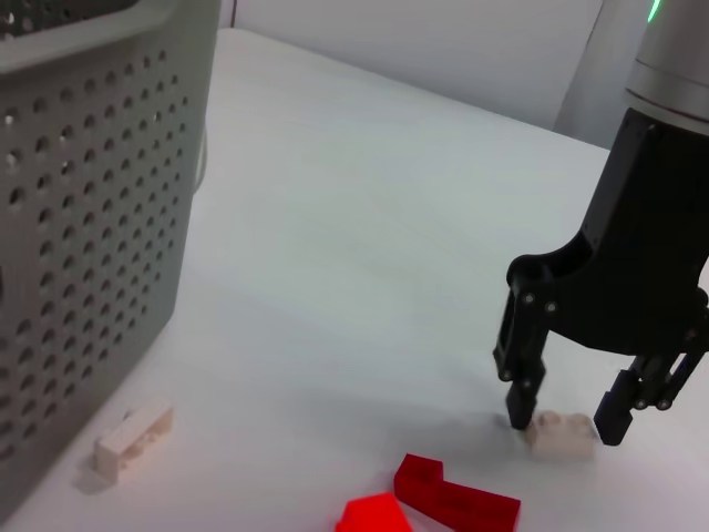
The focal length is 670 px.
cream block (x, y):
x=561, y=433
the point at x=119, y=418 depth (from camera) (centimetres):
27.3
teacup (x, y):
not in view
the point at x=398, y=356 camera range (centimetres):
35.0
